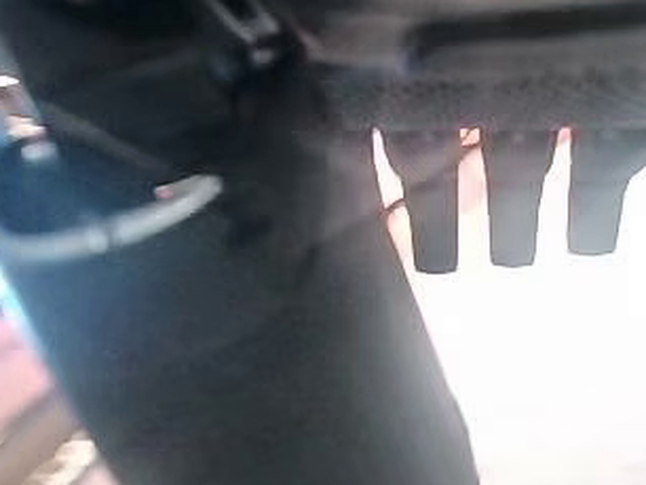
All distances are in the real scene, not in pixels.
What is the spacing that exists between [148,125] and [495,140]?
0.232 feet

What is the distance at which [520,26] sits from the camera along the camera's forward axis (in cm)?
5.3

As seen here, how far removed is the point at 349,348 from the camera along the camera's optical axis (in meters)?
0.060

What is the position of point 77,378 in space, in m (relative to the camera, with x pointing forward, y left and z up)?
(0.059, 0.020, -0.012)

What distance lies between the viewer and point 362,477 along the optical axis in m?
0.062

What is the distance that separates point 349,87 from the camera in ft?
0.213

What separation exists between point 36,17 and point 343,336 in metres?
0.035

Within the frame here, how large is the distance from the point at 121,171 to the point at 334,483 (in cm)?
3.4

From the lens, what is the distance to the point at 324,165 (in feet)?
0.197

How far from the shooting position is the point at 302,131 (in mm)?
59

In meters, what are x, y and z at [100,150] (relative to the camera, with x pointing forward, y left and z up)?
(0.058, 0.018, 0.007)

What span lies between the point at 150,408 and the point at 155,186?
1.9cm

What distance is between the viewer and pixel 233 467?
0.061 metres

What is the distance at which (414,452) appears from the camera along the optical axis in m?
0.064

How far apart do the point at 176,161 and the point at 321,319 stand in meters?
0.018

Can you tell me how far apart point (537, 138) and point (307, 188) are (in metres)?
0.065

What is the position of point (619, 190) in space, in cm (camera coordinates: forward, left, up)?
(11.8, -5.8, 1.1)

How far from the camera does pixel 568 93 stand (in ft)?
0.208
